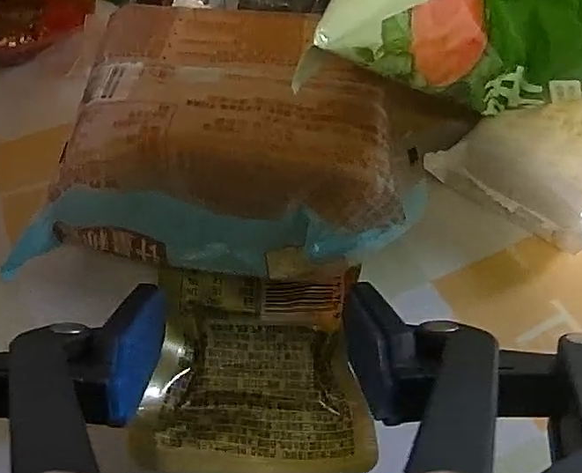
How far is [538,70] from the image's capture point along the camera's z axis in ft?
0.561

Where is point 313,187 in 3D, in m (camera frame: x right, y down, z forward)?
(0.006, -0.012, 0.158)

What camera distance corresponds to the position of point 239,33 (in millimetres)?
189

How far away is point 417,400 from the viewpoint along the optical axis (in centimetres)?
9.9

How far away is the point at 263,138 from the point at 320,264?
0.111 feet

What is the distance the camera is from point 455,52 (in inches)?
6.45

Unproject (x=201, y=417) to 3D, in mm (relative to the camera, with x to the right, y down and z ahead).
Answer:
(-17, 35, 123)

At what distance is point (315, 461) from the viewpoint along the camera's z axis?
0.119 m

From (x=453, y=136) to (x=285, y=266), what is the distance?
0.083 meters

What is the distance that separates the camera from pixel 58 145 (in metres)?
0.223

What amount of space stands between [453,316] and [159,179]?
3.56 inches

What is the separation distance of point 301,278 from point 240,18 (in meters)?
0.087

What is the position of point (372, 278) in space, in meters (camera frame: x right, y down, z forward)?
(0.024, 0.013, 0.191)

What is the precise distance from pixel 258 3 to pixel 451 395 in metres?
0.196

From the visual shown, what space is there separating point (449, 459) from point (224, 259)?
9.8 cm

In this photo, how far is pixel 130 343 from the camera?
10.2 centimetres

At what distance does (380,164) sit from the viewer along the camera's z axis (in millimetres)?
166

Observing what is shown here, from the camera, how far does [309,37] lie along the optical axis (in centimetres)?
19.1
